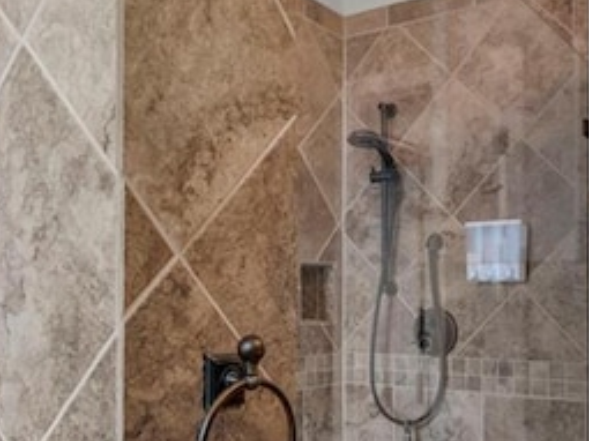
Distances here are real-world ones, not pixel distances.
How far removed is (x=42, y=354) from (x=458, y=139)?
1.65m

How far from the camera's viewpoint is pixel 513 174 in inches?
84.9

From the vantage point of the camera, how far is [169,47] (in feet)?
2.76

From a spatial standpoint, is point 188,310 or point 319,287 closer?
point 188,310

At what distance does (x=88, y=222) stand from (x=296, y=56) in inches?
15.6

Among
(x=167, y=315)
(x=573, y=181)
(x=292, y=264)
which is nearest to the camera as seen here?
(x=167, y=315)

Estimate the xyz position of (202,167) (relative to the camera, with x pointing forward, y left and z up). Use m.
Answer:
(0.86, 0.10, 0.06)

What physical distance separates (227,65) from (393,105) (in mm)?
1446

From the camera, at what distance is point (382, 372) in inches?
88.5

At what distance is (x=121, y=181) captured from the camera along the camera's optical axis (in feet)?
2.56

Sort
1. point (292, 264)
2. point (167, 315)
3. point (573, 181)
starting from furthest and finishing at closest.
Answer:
point (573, 181), point (292, 264), point (167, 315)

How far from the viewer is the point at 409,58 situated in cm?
232

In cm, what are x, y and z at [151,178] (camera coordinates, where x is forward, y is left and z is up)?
(80, 15, 4)

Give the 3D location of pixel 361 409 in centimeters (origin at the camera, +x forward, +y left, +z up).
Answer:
(223, -21, -59)

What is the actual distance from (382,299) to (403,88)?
645 millimetres

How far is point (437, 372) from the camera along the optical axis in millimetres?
2218

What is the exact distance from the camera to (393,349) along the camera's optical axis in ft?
7.40

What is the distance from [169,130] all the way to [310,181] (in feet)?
4.11

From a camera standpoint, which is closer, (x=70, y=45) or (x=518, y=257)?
(x=70, y=45)

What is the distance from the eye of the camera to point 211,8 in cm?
89

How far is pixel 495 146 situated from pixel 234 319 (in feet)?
4.98

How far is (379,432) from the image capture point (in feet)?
7.28

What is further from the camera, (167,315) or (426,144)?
(426,144)
